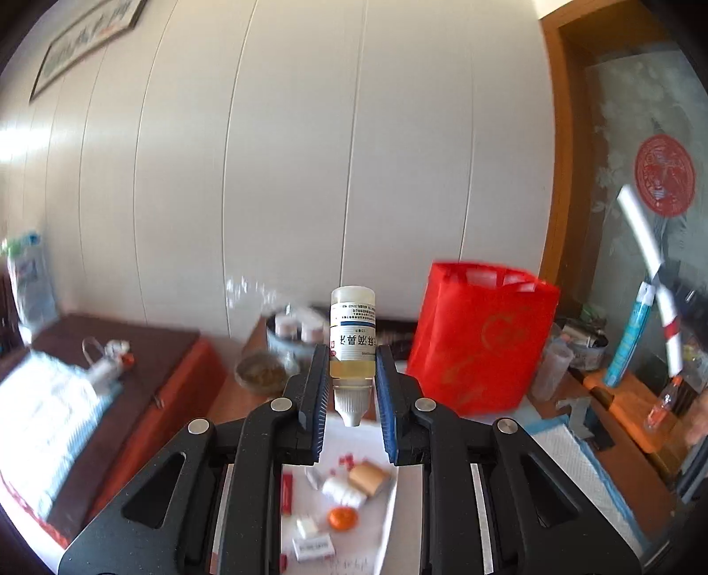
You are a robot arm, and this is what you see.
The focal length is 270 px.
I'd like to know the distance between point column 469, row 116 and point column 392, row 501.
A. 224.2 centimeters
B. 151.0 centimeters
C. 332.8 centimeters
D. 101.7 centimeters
D.
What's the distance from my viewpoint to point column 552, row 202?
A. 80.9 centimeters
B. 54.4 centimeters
A.
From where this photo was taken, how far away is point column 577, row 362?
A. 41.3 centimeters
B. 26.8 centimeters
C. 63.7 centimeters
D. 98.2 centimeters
C.
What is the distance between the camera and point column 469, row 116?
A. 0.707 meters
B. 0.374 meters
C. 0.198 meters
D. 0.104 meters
A.
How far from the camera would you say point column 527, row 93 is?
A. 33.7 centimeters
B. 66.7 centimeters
B.
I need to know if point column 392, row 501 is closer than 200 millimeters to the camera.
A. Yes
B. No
B.
